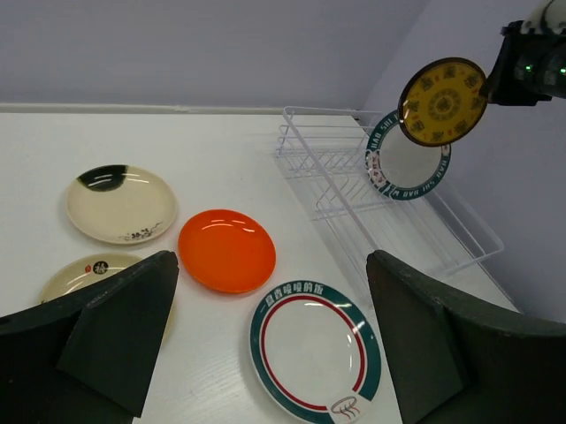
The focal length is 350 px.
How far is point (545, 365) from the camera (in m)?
0.050
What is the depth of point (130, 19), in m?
0.567
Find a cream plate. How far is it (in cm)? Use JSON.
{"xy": [118, 203], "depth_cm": 50.8}
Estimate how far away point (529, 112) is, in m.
0.705
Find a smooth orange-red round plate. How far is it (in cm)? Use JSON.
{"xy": [226, 251], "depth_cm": 52.7}
